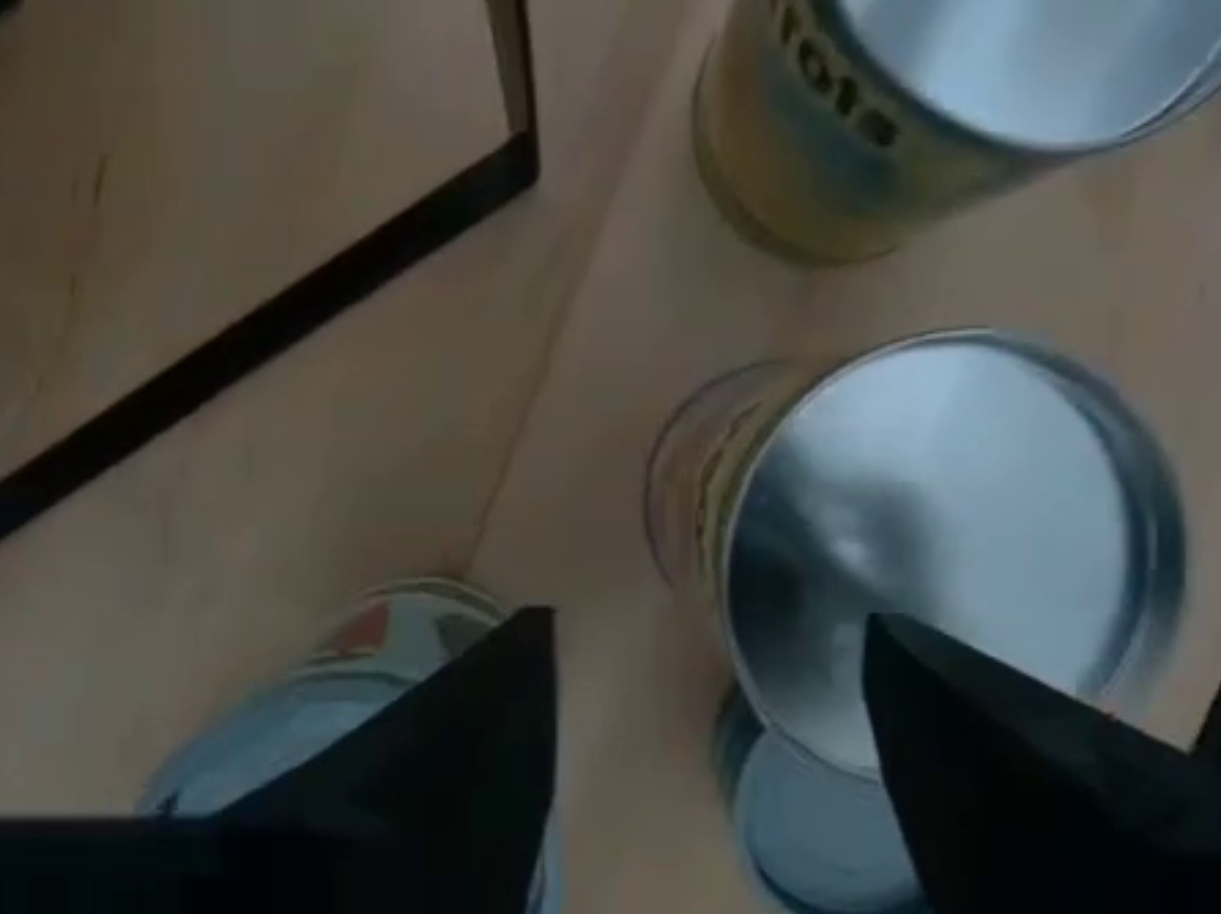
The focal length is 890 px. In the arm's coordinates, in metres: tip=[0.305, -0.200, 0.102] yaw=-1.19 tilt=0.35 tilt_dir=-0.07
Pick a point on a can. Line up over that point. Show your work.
Can: pixel (885, 108)
Spot straight below the gripper: (716, 647)
Offset right in the picture ≈ 0.024 m
Offset up in the picture ≈ 0.072 m
Picture right, in the arm's axes = (cos(yaw), sin(yaw)) = (cos(-1.19), sin(-1.19)) = (0.372, -0.928)
Picture up, in the arm's axes = (-sin(yaw), cos(yaw)) = (0.928, 0.372)
Move = offset right · picture right + offset up · picture up = 0.024 · (0.372, -0.928) + 0.072 · (0.928, 0.372) = (0.076, 0.005) m
New position = tip + move = (0.305, -0.200) + (0.076, 0.005) = (0.381, -0.195) m
Distance to move = √(0.076² + 0.005²) = 0.076 m
Lined up before the move (within 0.02 m)? 0.076 ≥ 0.02, so no
